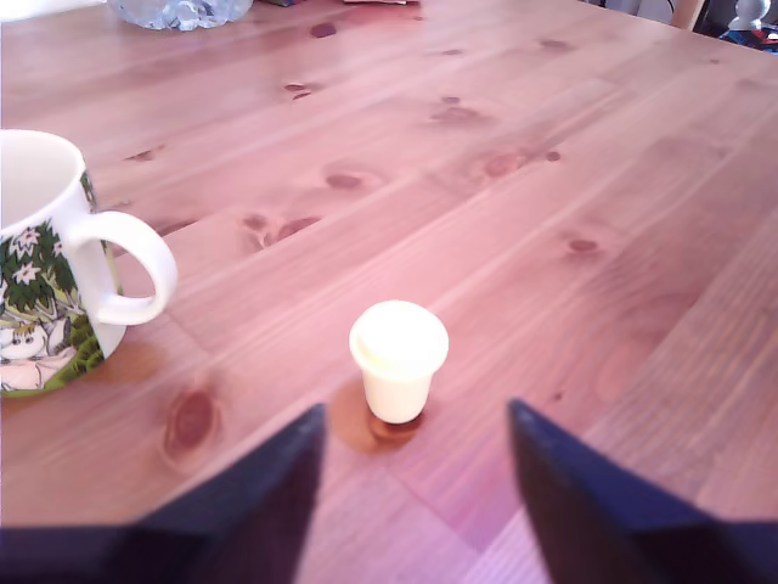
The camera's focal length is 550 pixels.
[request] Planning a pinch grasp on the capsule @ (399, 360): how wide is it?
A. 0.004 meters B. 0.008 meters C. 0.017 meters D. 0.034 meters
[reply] D
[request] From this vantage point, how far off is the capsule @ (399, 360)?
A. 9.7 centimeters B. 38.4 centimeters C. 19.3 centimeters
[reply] C
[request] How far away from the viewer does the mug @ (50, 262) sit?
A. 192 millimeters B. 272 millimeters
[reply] A
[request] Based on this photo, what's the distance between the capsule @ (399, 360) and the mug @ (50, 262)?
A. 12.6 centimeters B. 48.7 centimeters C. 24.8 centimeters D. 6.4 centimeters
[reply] A
